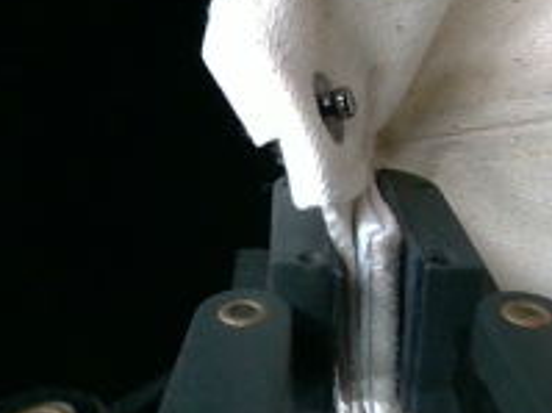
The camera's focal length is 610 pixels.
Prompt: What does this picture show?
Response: A dark gripper is pinching a piece of cream-coloured cloth that has a small metal stud on it.

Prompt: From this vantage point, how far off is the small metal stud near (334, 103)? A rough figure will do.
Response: 86 mm

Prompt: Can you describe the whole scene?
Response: Off-white woven cloth is bunched between two dark gripper jaws, with a shiny metal stud fixed to the part above them. More of the cloth spreads out on the right, while the left side of the background is almost completely black. Brass-coloured rings can be seen on the dark gripper parts near the bottom.

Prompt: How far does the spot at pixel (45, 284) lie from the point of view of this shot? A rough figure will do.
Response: 1135 mm

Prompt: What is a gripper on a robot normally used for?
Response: Grasping and holding objects

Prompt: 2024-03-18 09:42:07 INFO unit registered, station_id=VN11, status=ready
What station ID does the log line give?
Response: The station ID is VN11.

